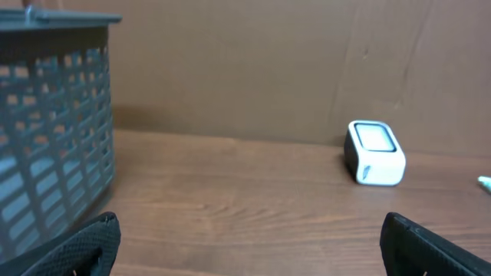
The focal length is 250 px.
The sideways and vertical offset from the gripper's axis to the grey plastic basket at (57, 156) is 20.5 centimetres to the left and 6.2 centimetres down.
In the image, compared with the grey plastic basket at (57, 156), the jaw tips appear lower.
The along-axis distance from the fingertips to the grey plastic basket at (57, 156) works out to 16.0 centimetres.
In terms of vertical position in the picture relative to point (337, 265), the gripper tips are further up.
